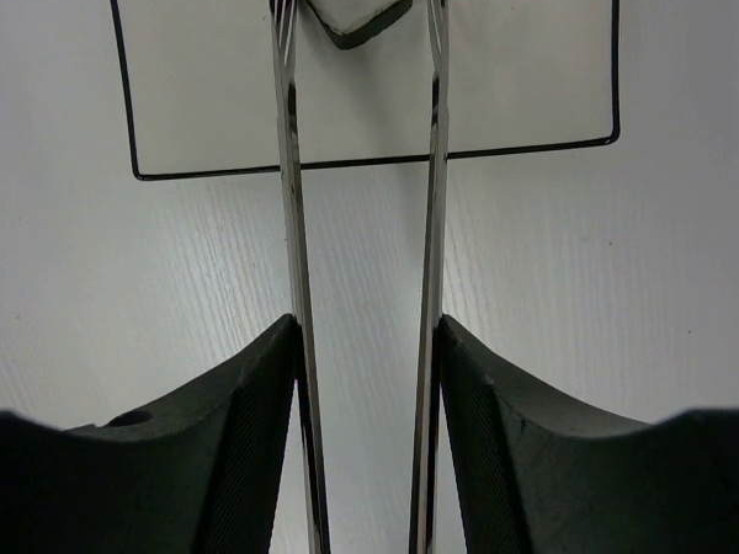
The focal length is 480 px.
[request] Tell me the gap between the fingertips and the white plate at column 533, row 25. Round it.
[reply] ~16 cm
